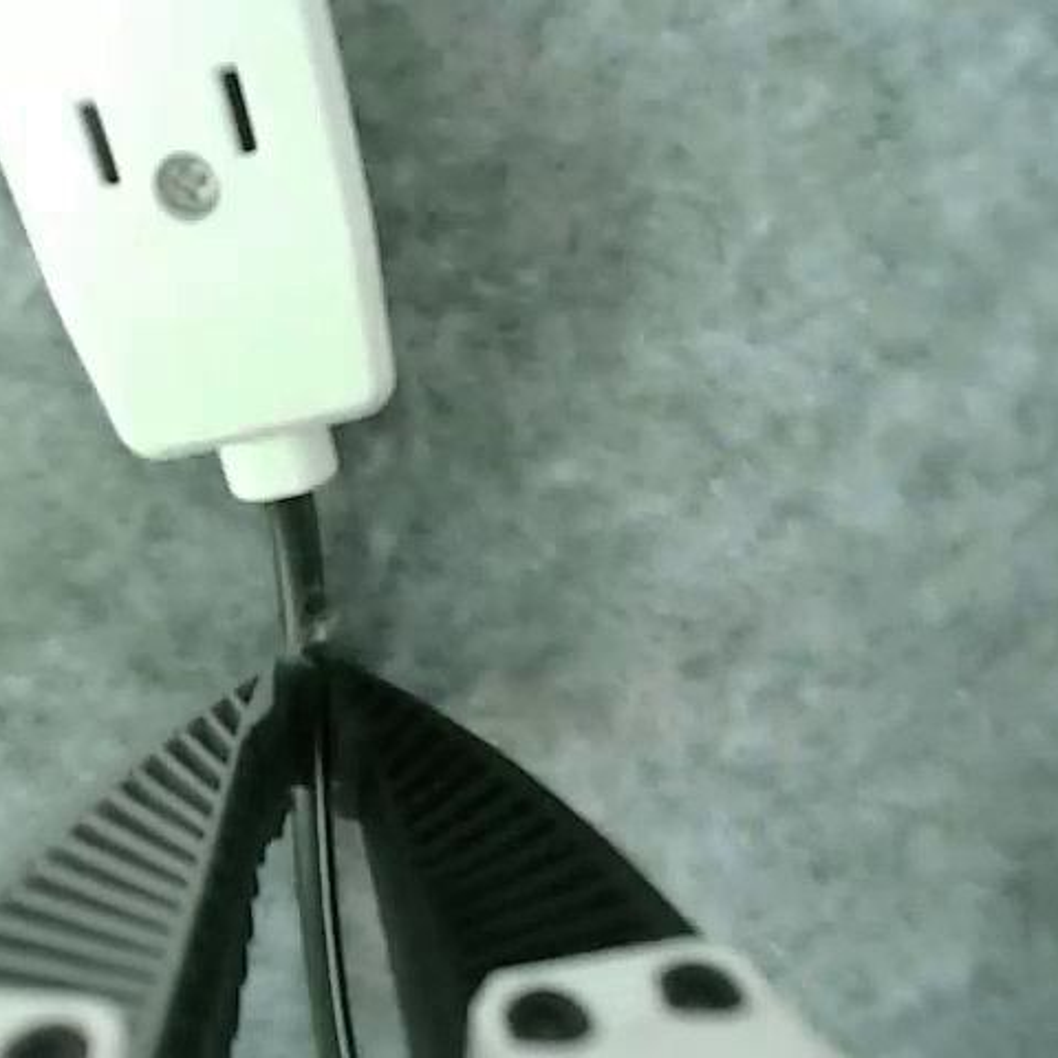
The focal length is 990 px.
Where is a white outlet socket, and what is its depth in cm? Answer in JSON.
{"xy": [186, 210], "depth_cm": 8.6}
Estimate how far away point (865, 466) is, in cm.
11.9
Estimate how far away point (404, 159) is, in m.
0.11
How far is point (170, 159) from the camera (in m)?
0.08
